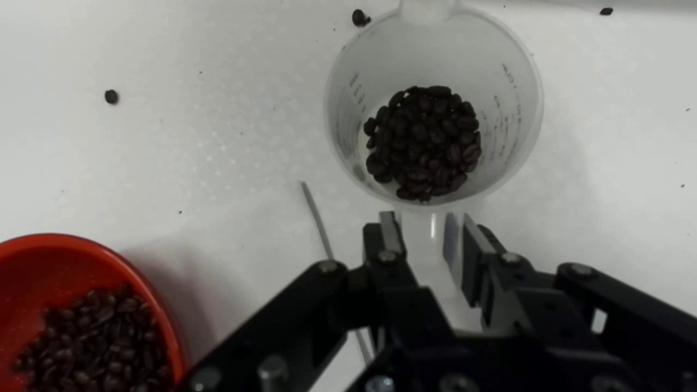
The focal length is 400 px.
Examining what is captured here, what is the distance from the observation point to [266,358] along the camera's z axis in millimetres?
88

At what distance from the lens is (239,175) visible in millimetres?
255

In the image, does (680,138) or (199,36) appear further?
(199,36)

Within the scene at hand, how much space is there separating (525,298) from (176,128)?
0.24 metres

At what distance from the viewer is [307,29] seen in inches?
10.22

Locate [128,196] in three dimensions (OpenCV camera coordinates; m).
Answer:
(-0.146, 0.000, 0.266)

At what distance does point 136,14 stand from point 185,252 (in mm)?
172

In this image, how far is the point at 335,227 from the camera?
0.24 meters

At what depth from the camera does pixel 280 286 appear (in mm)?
242

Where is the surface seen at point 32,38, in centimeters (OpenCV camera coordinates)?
(-23.2, -11.6, 29.4)

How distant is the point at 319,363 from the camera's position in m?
0.11

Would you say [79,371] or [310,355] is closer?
[310,355]

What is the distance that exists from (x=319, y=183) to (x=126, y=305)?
0.445 feet

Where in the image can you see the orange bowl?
[48,277]

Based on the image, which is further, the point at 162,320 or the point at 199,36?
the point at 199,36

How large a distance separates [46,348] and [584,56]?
1.189 ft

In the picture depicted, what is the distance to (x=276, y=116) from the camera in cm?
25.6

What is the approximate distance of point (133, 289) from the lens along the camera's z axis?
0.24 meters
